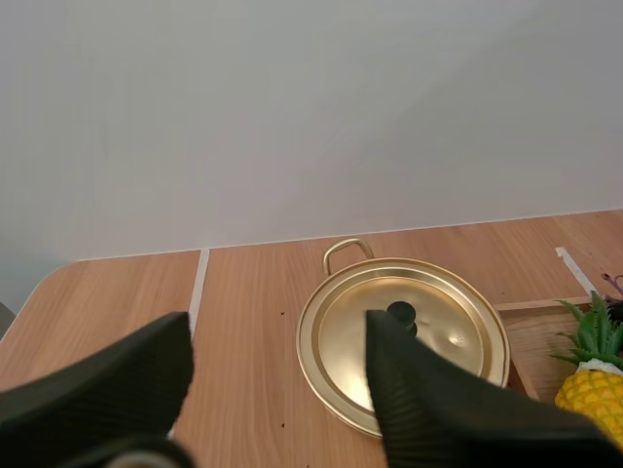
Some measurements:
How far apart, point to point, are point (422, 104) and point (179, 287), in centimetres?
distance from point (422, 104) to point (179, 287) is roughly 35.2 centimetres
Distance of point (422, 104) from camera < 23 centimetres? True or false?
false
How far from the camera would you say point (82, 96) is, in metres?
The distance from the camera to point (82, 96) is 0.361 metres.
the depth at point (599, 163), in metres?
The camera sees point (599, 163) at a depth of 0.453 metres.
